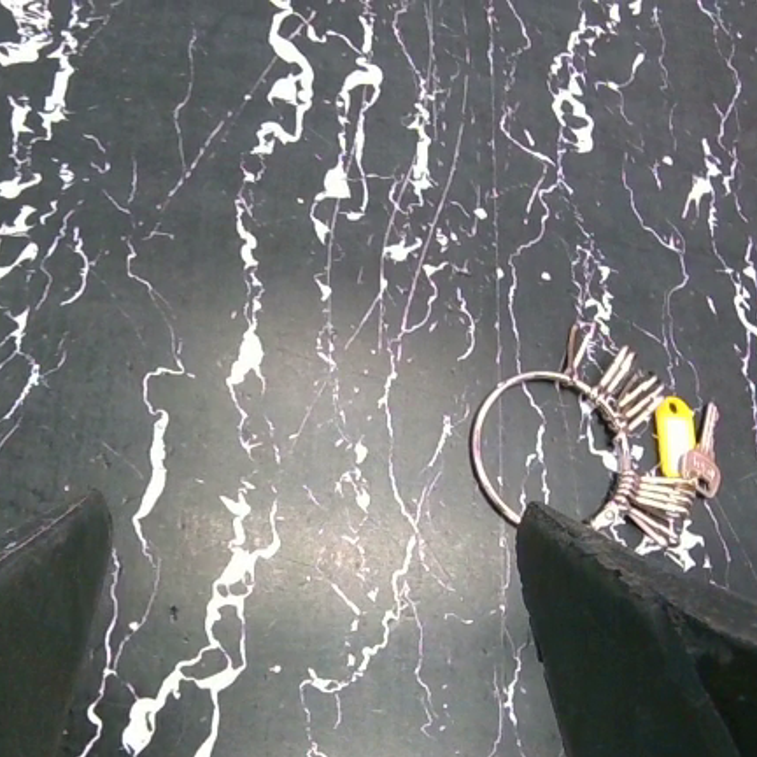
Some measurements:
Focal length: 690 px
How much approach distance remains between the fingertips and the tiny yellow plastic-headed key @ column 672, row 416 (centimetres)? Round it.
Roughly 15 cm ahead of the tips.
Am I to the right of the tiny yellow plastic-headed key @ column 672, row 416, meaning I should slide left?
no
